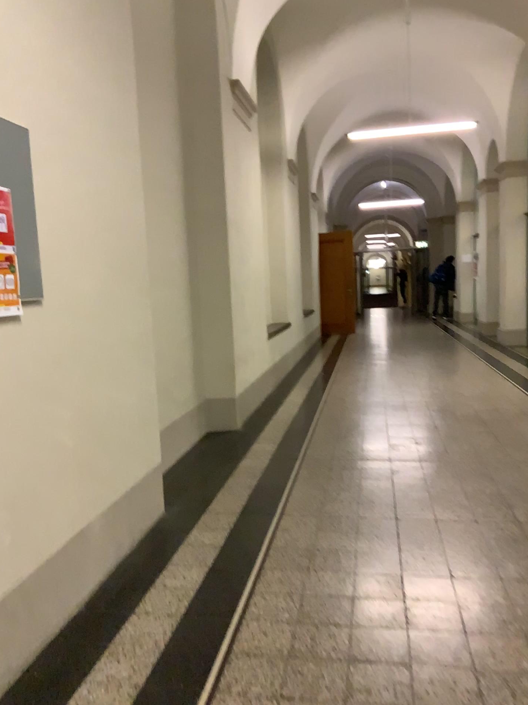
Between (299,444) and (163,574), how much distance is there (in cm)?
207

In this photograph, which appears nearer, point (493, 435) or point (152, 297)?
point (152, 297)

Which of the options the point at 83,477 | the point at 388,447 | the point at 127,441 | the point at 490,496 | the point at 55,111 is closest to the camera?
the point at 55,111

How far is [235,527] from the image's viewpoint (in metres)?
3.07

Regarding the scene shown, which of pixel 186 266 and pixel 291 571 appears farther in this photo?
pixel 186 266

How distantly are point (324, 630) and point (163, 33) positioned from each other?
3.82 m

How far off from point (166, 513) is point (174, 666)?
1.36m

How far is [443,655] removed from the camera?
198 cm

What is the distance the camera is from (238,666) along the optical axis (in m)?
1.96

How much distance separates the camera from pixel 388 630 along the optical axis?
83.7 inches

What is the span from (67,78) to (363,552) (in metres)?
2.38

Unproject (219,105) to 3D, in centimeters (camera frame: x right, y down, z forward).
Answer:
(-37, -205, 487)

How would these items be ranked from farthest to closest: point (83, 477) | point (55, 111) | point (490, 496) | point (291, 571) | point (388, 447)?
1. point (388, 447)
2. point (490, 496)
3. point (291, 571)
4. point (83, 477)
5. point (55, 111)

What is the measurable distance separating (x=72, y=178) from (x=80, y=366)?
747mm

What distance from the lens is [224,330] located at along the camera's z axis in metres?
4.96

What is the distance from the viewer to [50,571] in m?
2.13

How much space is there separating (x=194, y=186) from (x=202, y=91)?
76cm

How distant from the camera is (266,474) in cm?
388

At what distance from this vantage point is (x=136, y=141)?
9.79 feet

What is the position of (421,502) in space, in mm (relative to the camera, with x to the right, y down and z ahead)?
(881, 838, 3302)

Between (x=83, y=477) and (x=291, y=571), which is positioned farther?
(x=291, y=571)

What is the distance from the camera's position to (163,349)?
12.2ft

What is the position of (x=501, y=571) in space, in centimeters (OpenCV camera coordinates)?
(102, 94, 253)
